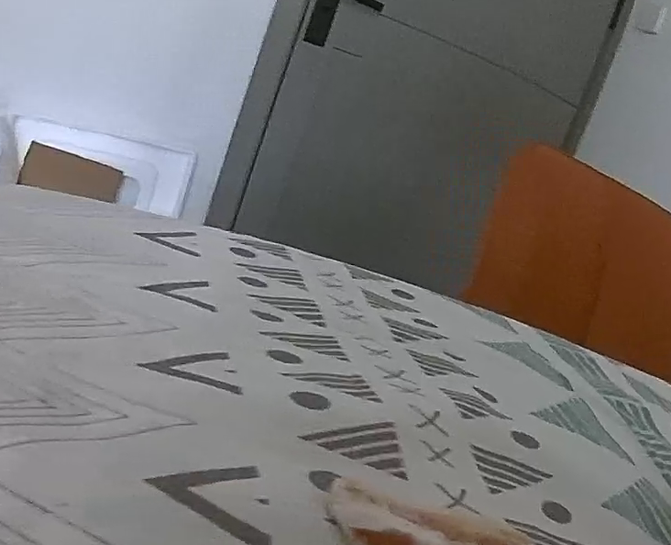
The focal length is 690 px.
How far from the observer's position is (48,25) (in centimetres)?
146.5

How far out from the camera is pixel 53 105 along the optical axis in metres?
1.53

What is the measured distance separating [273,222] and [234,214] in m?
0.10

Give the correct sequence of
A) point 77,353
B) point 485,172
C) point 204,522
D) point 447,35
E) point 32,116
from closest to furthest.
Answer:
point 204,522 → point 77,353 → point 32,116 → point 447,35 → point 485,172

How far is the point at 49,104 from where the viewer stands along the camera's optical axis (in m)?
1.53

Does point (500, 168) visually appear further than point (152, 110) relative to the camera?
Yes

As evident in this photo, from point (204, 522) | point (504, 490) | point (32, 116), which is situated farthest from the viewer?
point (32, 116)

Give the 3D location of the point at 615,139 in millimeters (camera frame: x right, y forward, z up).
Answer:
(743, 1685, 378)

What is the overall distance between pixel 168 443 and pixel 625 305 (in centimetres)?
81.0

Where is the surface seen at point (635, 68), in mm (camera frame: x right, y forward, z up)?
(810, 1656, 575)

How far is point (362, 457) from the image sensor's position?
11.02 inches

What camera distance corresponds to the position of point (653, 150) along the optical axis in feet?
5.02

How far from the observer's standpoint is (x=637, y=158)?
158.3 centimetres

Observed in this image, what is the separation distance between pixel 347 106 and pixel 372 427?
1.46 metres

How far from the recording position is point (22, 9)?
143.5 cm

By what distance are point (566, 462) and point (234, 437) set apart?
198 millimetres

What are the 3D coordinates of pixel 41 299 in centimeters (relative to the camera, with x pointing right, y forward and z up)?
(-13.9, 30.5, -1.0)

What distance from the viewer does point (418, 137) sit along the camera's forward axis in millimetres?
1742

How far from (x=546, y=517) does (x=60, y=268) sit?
27.9 centimetres

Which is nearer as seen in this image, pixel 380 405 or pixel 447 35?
pixel 380 405

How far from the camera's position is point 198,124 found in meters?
1.63

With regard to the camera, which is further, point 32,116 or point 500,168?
point 500,168

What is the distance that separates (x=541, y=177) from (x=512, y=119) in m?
1.03
